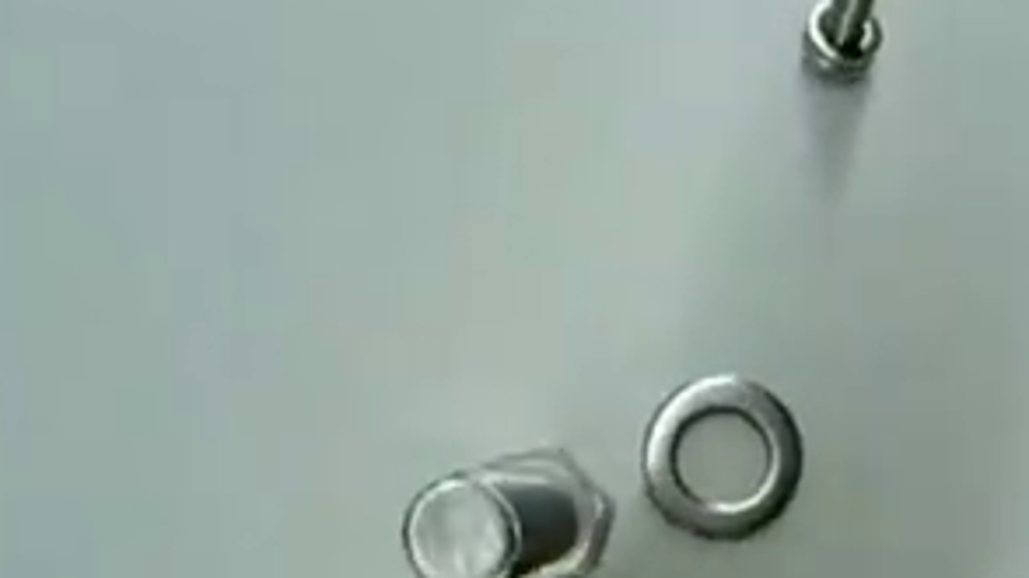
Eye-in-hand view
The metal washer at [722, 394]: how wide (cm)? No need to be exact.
4
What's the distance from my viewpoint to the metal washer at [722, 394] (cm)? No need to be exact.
17
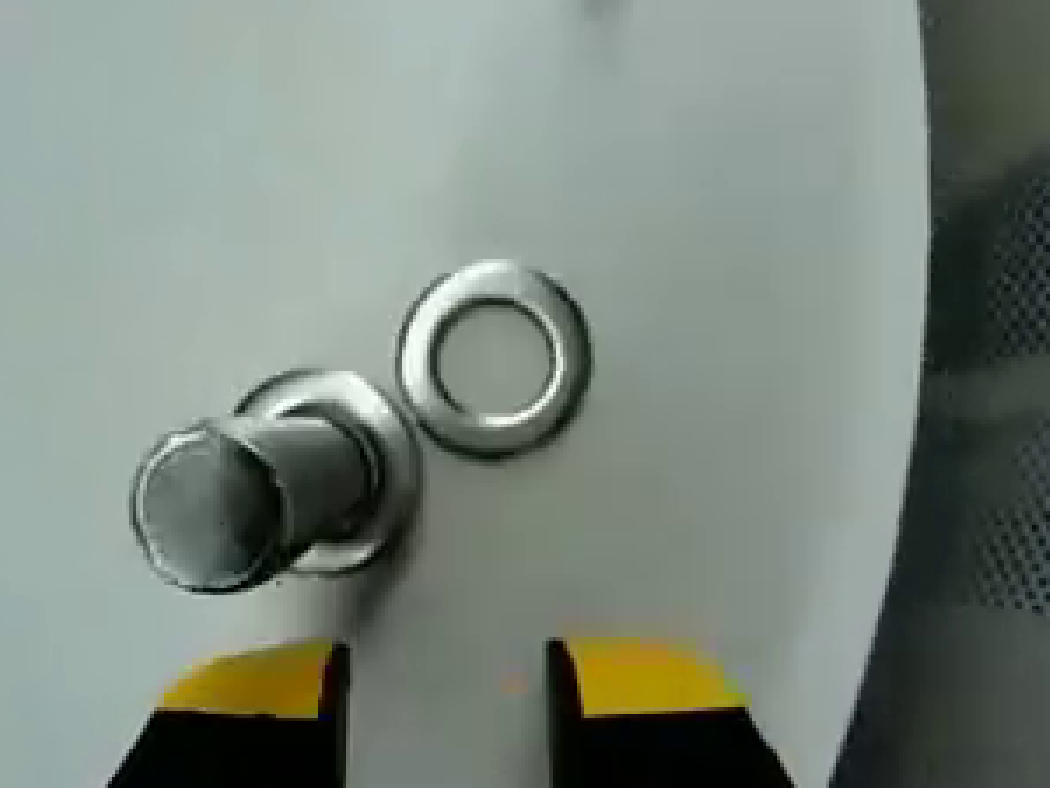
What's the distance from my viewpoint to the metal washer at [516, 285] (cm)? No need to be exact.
15
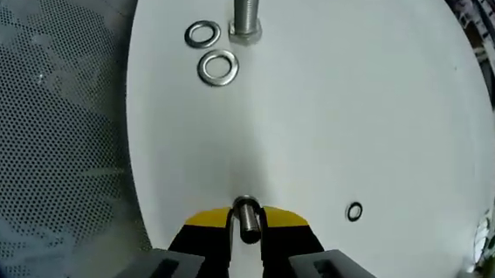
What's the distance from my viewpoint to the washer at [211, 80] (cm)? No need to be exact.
15
